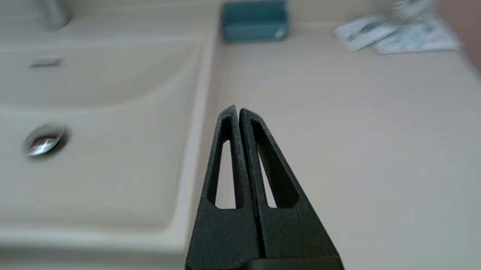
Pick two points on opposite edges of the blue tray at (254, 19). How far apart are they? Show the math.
True size: about 7.1 cm
Endpoints: (254, 1), (256, 41)
Size in the image = sqrt((256 - 254)^2 + (41 - 1)^2) = 40 px
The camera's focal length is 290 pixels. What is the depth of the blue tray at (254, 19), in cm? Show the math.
Depth = focal length * true size / size in the image = 290 * 7.1 / 40 = 51.5 cm
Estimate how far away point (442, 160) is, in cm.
35.0
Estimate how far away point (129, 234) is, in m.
0.27
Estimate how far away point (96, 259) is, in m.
0.28
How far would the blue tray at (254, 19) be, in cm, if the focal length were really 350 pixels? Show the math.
Depth = focal length * true size / size in the image = 350 * 7.1 / 40 = 62.1 cm
